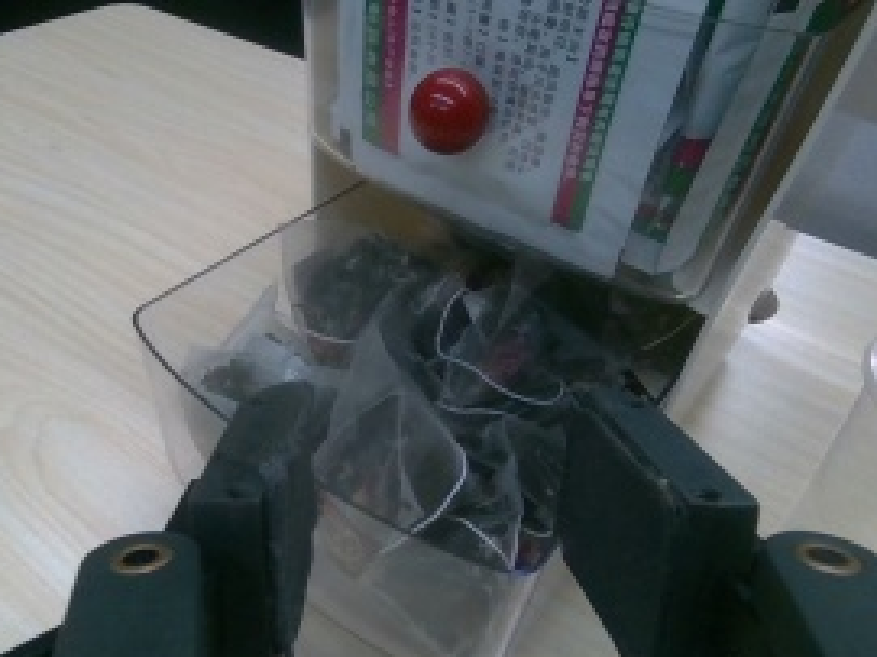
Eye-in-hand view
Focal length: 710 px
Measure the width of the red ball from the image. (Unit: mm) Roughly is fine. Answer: 17
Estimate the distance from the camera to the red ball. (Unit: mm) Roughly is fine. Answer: 145
